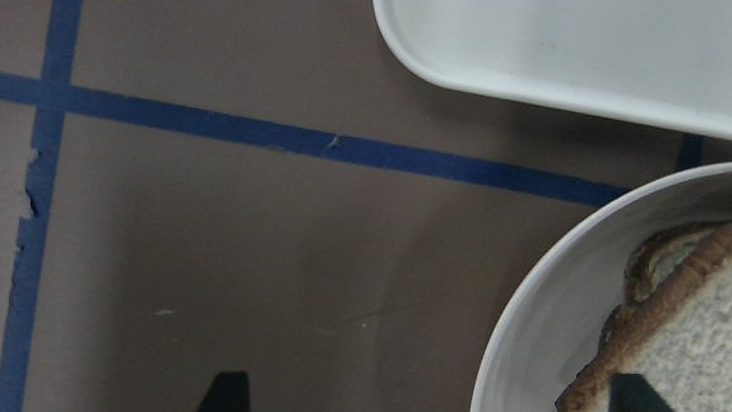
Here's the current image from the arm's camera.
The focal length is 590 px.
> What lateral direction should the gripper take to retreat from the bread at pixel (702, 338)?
left
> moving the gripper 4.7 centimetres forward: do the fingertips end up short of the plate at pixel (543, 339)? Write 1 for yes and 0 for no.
0
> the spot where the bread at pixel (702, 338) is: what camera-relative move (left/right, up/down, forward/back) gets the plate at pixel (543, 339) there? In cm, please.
right 4.1 centimetres, up 0.6 centimetres, back 2.0 centimetres
